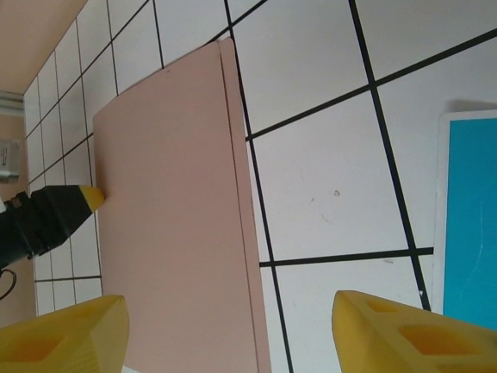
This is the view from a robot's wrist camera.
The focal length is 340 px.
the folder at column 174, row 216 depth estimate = 34.3 cm.
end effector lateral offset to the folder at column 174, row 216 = Left: 5.0 cm.
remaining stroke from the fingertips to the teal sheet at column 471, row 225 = 7.3 cm.
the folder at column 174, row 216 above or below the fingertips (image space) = Above.
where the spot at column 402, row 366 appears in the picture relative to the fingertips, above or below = Below.
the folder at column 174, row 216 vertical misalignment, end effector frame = Down: 10.9 cm.
